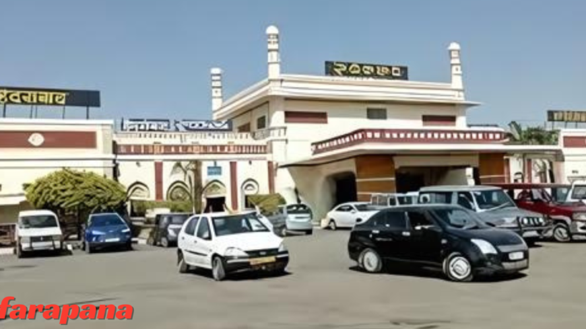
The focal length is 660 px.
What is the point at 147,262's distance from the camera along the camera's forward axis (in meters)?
20.7

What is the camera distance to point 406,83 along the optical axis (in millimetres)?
48873

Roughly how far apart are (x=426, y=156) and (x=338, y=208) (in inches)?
329

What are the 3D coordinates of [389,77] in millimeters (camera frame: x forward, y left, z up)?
(53961, -7910, 7111)

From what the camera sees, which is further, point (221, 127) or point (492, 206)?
point (221, 127)

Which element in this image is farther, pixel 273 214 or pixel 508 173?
pixel 508 173

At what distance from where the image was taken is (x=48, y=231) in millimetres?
26014

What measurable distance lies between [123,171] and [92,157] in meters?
2.33

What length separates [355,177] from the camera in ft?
131

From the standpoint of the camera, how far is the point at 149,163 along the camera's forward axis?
138 ft

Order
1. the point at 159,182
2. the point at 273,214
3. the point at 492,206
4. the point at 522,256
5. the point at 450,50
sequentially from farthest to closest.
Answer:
the point at 450,50 → the point at 159,182 → the point at 273,214 → the point at 492,206 → the point at 522,256

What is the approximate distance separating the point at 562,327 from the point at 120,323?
6.16 m

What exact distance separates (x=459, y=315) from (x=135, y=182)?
34.3 metres

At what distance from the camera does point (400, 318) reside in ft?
31.1

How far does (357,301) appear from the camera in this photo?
11.1 m

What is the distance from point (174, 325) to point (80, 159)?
3210 centimetres

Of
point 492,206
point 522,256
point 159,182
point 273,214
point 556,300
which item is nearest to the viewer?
point 556,300

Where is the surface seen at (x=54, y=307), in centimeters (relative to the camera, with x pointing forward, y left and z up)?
(1184, 420, -253)

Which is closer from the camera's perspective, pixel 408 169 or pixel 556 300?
pixel 556 300

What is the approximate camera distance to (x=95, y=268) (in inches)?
776

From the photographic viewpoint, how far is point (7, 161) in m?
38.3

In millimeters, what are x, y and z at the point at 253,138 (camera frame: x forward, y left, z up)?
(46396, 2751, 1839)

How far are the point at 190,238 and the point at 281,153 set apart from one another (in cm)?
2745
